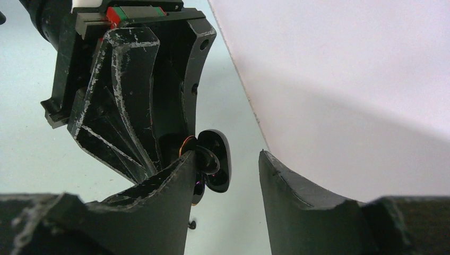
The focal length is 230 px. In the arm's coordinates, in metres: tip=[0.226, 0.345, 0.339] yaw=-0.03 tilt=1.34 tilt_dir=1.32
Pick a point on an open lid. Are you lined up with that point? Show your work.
Open lid: at (223, 154)
Where the gripper would land, going straight down: (222, 155)
Offset right in the image ≈ 0.001 m
Offset up in the image ≈ 0.001 m
Image right, in the arm's axes = (cos(yaw), sin(yaw)) = (cos(-0.03), sin(-0.03)) = (1.000, -0.030)
Image up, in the arm's axes = (-sin(yaw), cos(yaw)) = (0.030, 1.000)
Move = offset right × image right + offset up × image up = 0.001 × (1.000, -0.030) + 0.001 × (0.030, 1.000) = (0.001, 0.001) m
Target = tip + move = (0.226, 0.345) + (0.001, 0.001) = (0.227, 0.346) m
Distance to move = √(0.001² + 0.001²) = 0.001 m
Lined up (within 0.02 m)? 0.001 < 0.02, so yes
